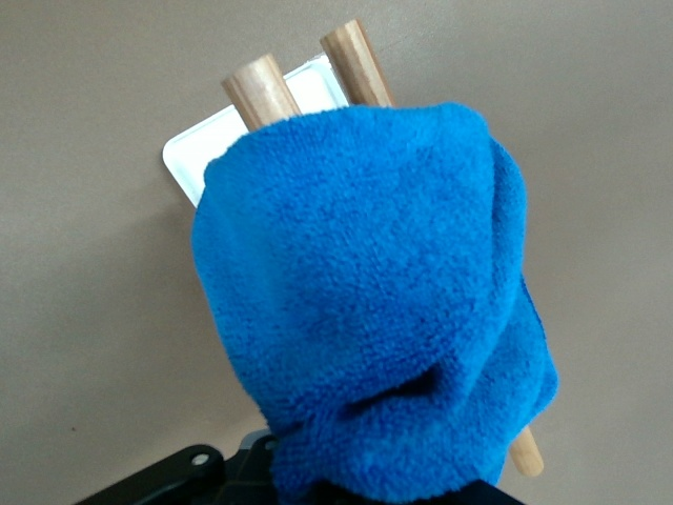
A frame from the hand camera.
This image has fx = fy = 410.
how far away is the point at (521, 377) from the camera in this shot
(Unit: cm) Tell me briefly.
The distance from the camera to the point at (521, 377) is 10.4 cm.
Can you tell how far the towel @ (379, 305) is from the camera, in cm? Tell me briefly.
From the lens, the towel @ (379, 305) is about 8.9 cm away.
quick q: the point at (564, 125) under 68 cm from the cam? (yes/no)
Yes.
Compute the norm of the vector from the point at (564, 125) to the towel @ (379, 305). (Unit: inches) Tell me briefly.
Going straight from the point at (564, 125) to the towel @ (379, 305) covers 11.4 in.
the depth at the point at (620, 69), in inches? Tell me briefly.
Along the camera's viewing axis, the point at (620, 69) is 12.4 in out.
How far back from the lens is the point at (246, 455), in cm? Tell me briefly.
In camera coordinates, the point at (246, 455) has a depth of 11.6 cm.
